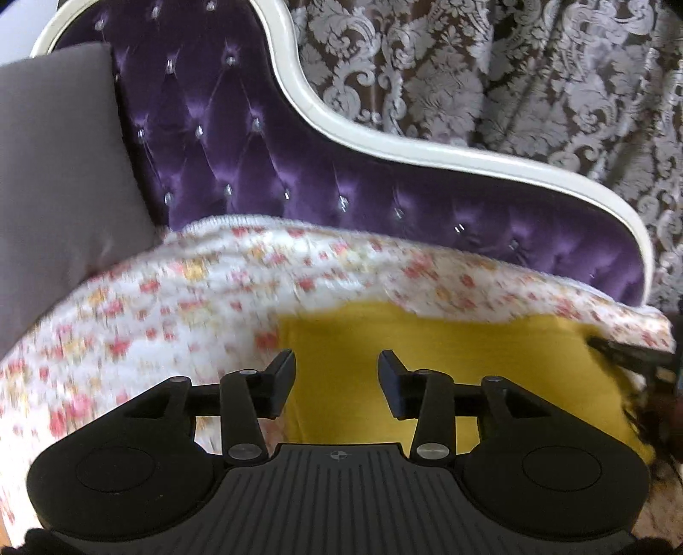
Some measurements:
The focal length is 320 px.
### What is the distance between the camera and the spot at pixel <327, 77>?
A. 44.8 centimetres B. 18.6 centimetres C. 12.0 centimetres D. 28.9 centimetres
A

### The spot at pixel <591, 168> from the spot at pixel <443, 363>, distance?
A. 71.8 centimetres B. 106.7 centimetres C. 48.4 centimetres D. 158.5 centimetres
C

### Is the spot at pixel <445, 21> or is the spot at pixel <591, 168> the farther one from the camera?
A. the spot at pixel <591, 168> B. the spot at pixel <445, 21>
A

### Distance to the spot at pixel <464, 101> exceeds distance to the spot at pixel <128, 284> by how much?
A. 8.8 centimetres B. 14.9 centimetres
A

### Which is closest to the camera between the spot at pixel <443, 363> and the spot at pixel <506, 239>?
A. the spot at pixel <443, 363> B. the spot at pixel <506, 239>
A

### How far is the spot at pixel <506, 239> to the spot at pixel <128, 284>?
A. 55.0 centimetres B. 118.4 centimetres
A

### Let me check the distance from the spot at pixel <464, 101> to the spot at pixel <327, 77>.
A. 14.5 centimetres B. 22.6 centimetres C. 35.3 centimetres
B

